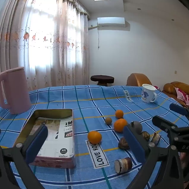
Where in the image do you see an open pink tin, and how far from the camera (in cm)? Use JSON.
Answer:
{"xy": [52, 131], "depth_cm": 25.1}

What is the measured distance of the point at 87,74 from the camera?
2.612 meters

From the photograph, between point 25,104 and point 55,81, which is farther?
point 55,81

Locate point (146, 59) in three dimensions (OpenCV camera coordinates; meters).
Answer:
(1.537, -1.034, 2.173)

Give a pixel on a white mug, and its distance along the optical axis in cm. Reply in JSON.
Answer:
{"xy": [148, 93], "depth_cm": 48.7}

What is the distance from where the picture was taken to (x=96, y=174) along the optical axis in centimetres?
13.8

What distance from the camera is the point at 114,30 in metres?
2.153

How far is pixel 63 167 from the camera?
0.461 ft

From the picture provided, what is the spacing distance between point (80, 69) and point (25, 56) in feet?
4.989

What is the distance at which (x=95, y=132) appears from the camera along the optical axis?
23.1 centimetres

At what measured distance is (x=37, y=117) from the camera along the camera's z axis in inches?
11.55

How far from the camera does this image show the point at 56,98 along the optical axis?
0.464m

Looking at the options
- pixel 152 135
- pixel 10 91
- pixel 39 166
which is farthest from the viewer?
pixel 10 91

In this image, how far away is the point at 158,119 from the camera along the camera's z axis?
12.9 cm

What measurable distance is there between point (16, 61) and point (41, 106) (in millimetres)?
774

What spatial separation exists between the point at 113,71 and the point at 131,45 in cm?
97.3

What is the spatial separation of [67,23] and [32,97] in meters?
1.652

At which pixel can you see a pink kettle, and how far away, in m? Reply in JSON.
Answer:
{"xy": [13, 90], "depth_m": 0.282}

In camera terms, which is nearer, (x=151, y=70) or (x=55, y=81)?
(x=55, y=81)

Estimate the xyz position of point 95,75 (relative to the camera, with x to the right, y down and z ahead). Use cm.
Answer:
(4.3, -54.1, 255.4)

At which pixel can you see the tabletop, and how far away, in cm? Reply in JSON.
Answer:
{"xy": [73, 94], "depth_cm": 49.3}
